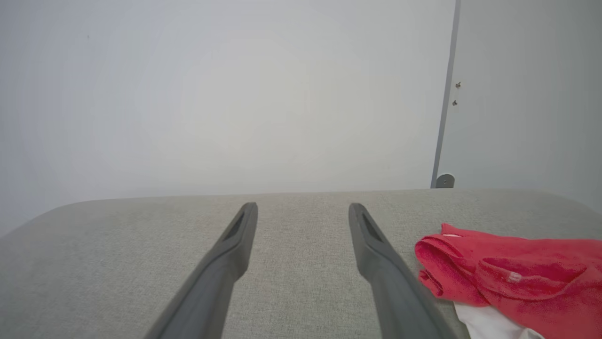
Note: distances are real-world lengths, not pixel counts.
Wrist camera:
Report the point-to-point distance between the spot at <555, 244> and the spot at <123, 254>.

498 mm

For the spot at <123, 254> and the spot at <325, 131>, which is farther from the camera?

the spot at <325, 131>

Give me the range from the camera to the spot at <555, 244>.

204 mm

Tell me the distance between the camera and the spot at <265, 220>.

338 mm

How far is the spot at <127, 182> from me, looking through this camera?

701 mm

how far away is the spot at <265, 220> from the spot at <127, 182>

604 mm

